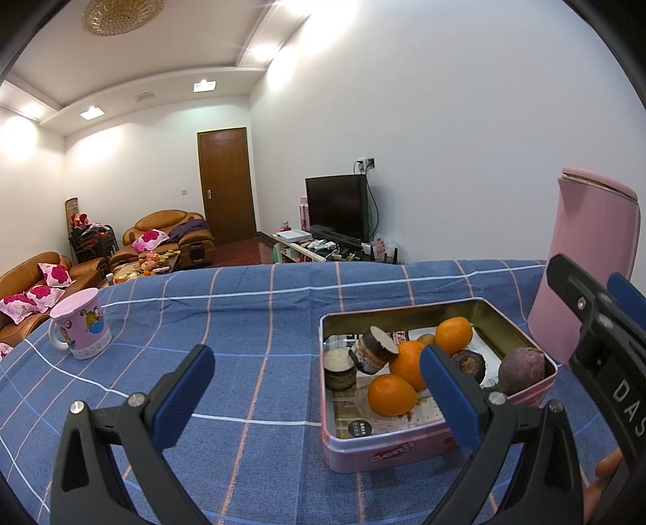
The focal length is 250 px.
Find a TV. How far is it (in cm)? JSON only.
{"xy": [337, 199], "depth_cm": 171.5}
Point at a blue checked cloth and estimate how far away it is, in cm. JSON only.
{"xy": [247, 456], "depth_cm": 14.6}
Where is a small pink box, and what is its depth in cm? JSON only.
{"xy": [400, 447], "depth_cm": 11.8}
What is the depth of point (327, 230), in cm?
194.4
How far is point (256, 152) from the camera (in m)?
3.754
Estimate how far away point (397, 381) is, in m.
0.176
